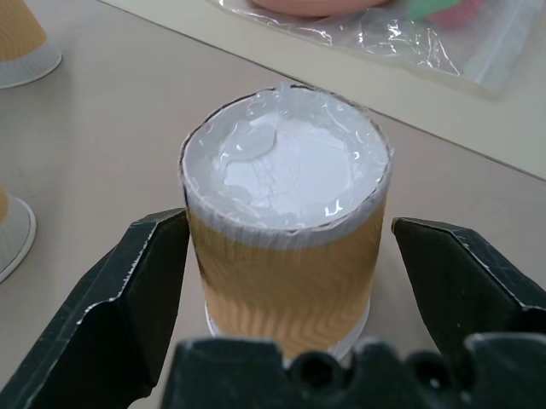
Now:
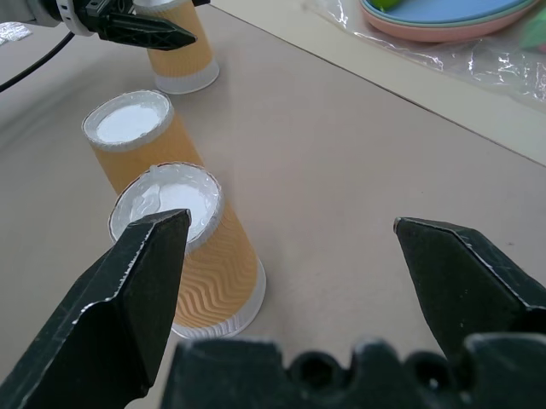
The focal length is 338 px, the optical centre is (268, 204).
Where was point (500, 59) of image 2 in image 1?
[389, 26]
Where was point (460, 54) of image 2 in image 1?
[348, 26]
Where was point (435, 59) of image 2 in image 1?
[322, 33]
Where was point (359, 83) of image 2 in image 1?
[240, 65]
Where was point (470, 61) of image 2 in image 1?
[360, 33]
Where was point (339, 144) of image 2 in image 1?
hidden
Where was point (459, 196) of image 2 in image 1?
hidden
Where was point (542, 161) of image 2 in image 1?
[449, 135]
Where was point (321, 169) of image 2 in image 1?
hidden
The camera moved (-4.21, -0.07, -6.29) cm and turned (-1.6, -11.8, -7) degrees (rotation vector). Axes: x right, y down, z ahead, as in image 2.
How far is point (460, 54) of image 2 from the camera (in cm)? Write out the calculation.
In image 1: (348, 26)
Lens distortion: small
With the camera's turn undone = (348, 26) rotated by (1.6, 11.8, 7) degrees = (453, 15)
Disparity in y = 15 - 54 = -39 px
Pixels from centre = 15 - 204 = -189 px
Depth = (focal length * move down - pixels from centre * move ahead) / disparity = (338 * (-0.07) - (-189) * (-6.29)) / (-39) = (-23.66 - 1188.81) / (-39) = -1212.47 / (-39) = 31.1 cm
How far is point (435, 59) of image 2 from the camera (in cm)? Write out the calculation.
In image 1: (322, 33)
Lens distortion: small
With the camera's turn undone = (322, 33) rotated by (1.6, 11.8, 7) degrees = (422, 22)
Disparity in y = 22 - 59 = -37 px
Pixels from centre = 22 - 204 = -182 px
Depth = (focal length * move down - pixels from centre * move ahead) / disparity = (338 * (-0.07) - (-182) * (-6.29)) / (-37) = (-23.66 - 1144.78) / (-37) = -1168.44 / (-37) = 31.6 cm
